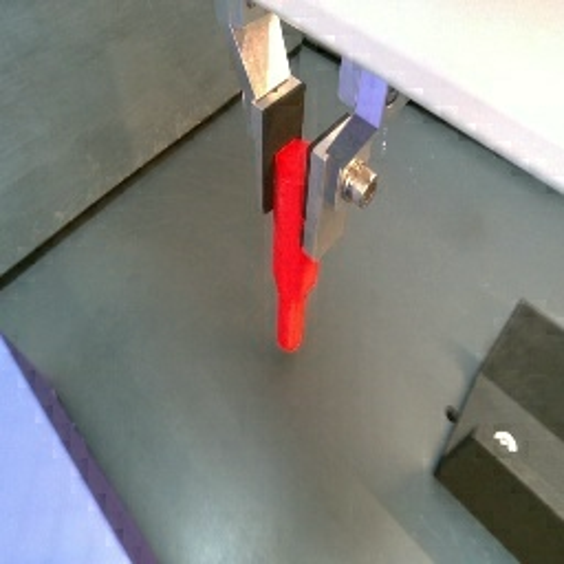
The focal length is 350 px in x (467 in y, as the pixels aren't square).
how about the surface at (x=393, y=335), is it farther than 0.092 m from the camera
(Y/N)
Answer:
Y
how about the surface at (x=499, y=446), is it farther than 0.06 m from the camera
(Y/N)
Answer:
Y
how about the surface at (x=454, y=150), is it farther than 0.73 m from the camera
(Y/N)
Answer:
N
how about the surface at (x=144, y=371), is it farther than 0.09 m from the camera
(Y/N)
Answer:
Y
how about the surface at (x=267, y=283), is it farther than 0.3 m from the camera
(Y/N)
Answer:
N
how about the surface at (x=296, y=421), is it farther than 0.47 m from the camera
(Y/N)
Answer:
N
